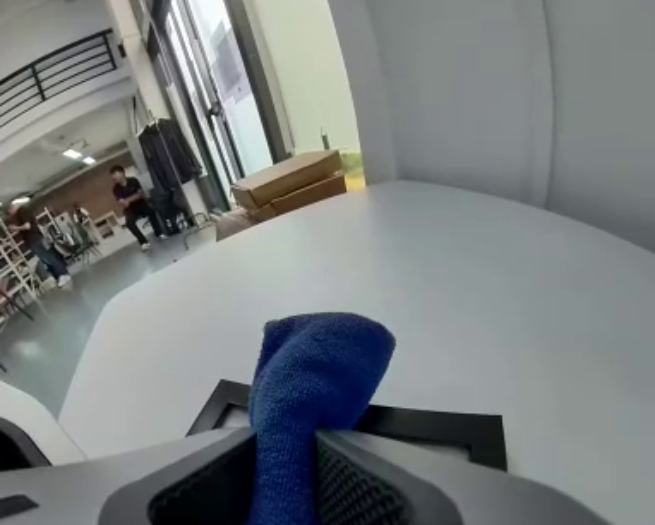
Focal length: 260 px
> Using depth, how far is the cloth @ (x=294, y=460) from the point at (x=215, y=397)?
roughly 6.9cm
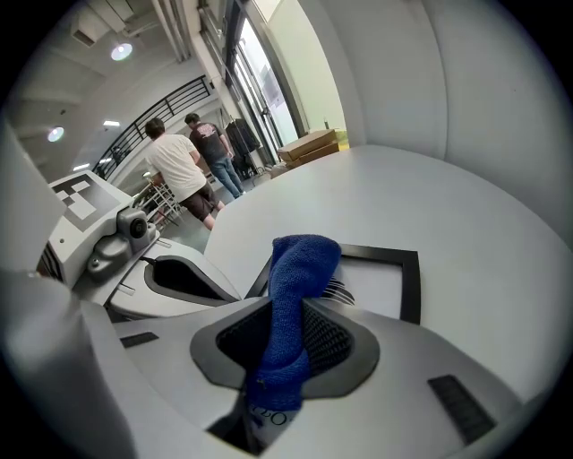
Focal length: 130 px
> Using depth, how far is the point at (x=357, y=140) from the point at (x=303, y=181)?
roughly 34.9cm
